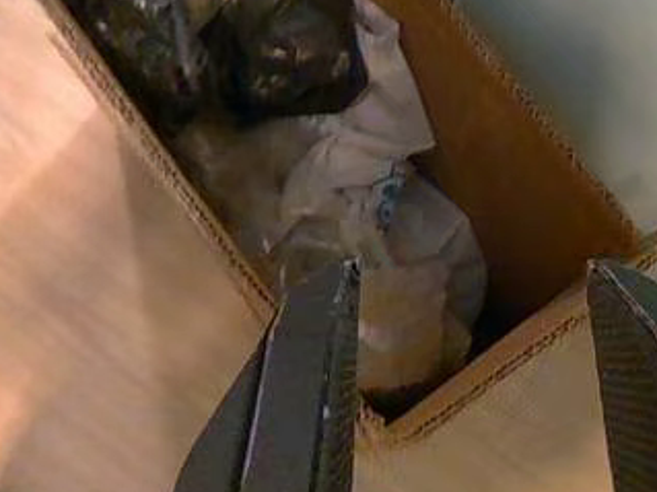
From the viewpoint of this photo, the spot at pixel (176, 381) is 739 millimeters away.
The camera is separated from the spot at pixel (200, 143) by 608 millimeters.
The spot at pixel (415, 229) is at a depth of 604 millimeters.
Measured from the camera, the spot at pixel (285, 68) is 556 millimeters away.
